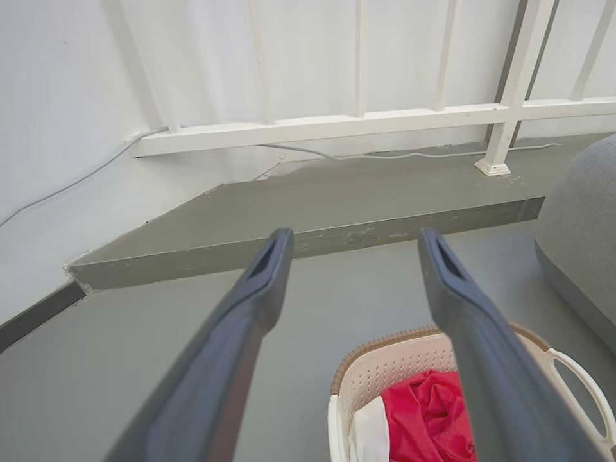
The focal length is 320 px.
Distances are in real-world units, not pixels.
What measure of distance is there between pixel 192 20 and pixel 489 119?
69.2cm

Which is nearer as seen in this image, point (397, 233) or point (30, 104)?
point (30, 104)

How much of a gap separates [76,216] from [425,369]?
0.66 metres

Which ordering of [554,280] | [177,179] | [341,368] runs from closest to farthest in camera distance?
[341,368] → [554,280] → [177,179]

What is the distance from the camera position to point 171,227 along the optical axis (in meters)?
0.72

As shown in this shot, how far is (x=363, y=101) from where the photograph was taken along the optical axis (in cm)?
64.8

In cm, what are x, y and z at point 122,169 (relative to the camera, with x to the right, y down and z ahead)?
(-36.0, -12.2, 64.5)

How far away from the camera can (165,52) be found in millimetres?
615

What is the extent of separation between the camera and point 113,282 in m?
0.68

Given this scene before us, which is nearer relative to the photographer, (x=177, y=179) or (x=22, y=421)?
(x=22, y=421)

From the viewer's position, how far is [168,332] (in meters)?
0.59

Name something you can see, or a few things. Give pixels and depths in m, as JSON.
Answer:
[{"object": "white railing", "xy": [447, 116], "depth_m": 0.687}]

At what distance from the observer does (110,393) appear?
51.7cm

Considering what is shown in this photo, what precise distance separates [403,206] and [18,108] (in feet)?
2.31

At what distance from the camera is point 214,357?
0.214 ft

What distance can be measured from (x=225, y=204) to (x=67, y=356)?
16.01 inches

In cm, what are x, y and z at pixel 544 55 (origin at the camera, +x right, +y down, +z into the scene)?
(68.4, -51.2, 80.8)

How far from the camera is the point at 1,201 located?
1.690ft
